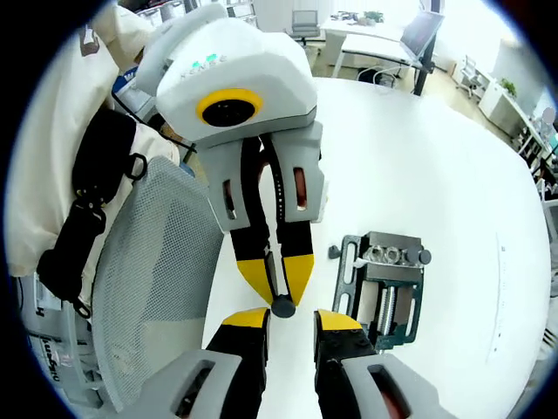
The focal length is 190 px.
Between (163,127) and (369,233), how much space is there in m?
1.63

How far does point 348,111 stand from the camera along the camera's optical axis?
37.1cm

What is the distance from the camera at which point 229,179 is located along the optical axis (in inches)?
4.53

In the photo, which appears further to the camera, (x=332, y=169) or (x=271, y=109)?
(x=332, y=169)

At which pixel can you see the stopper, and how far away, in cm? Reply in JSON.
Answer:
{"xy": [282, 305], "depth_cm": 12.9}

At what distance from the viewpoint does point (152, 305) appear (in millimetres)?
229

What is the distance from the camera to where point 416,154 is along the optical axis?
303 millimetres

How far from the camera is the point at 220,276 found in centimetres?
26.6

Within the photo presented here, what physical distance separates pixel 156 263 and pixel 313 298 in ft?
0.80

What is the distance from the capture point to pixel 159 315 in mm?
240

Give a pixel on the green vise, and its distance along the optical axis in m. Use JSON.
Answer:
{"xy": [384, 287], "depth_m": 0.204}

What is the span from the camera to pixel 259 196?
13.8 centimetres

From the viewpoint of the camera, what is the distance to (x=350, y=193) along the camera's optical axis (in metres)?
0.29

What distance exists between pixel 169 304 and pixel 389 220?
0.40 meters

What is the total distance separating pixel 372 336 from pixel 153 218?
337mm

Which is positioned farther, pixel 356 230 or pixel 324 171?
pixel 324 171

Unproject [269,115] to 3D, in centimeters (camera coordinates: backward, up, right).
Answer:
(-7.7, 5.0, -0.8)

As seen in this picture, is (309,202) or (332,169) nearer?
(309,202)

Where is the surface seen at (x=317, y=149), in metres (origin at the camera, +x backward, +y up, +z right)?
(-0.107, 0.044, 0.019)
